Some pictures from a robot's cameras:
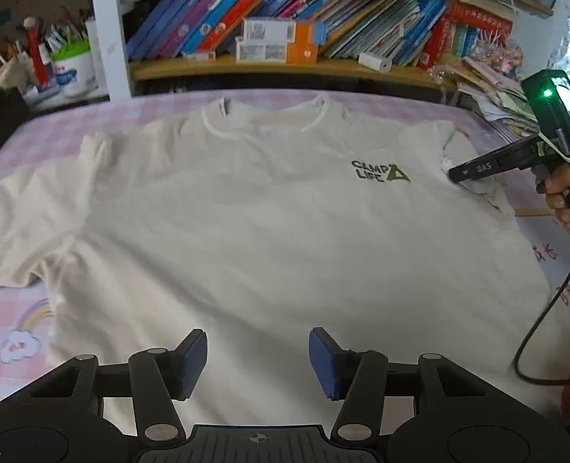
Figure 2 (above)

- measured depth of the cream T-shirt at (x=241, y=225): 11 in.
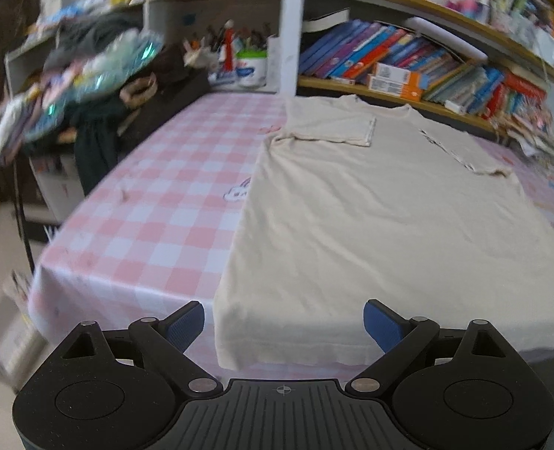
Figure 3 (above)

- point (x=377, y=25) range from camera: 22 in.
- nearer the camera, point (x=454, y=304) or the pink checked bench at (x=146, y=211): Point (x=454, y=304).
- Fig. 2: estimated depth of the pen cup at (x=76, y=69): 18 in.
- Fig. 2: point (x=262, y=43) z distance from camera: 20 in.
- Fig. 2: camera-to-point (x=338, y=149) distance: 16 in.
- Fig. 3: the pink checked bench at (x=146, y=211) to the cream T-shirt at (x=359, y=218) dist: 9 in.
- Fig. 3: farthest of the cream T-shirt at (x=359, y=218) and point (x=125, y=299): The cream T-shirt at (x=359, y=218).
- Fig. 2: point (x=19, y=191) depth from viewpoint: 12 in.
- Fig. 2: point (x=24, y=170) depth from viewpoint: 13 in.
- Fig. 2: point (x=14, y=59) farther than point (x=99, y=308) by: 9 in.
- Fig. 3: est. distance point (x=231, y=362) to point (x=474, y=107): 35 in.
